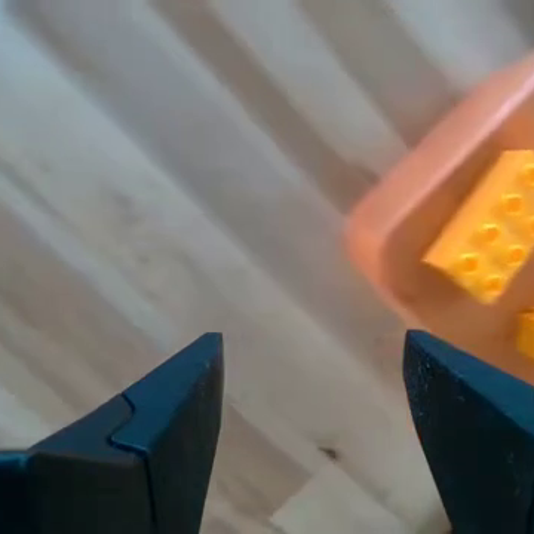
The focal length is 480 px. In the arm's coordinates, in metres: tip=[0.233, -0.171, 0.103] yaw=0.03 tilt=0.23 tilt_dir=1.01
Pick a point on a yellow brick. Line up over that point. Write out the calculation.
Yellow brick: at (499, 224)
Going straight down, the gripper lands at: (264, 265)
Offset right in the picture ~ 0.102 m
Offset up in the picture ~ 0.019 m
Picture right, in the arm's axes = (cos(yaw), sin(yaw)) = (cos(0.03), sin(0.03)) = (1.000, 0.030)
Picture up, in the arm's axes = (-sin(yaw), cos(yaw)) = (-0.030, 1.000)
Move = offset right * picture right + offset up * picture up = 0.102 * (1.000, 0.030) + 0.019 * (-0.030, 1.000) = (0.101, 0.022) m
Goal = tip + move = (0.233, -0.171) + (0.101, 0.022) = (0.334, -0.149) m
Distance to move = sqrt(0.101**2 + 0.022**2) = 0.103 m
Lined up before moving (within 0.02 m)? 0.103 >= 0.02, so no
